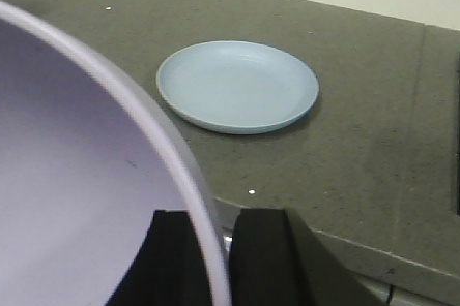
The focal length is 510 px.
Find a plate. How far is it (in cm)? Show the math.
Location: (227, 86)
Edges: (157, 87), (318, 87)
Size in the image = 318 − 157 = 161 px
Real size ≈ 22.2 cm
Depth = focal length × real size ÷ size in the image = 510 × 22.2 ÷ 161 = 70.3 cm
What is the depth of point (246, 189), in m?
0.577
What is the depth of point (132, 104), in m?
0.093
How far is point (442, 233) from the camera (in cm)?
54.2
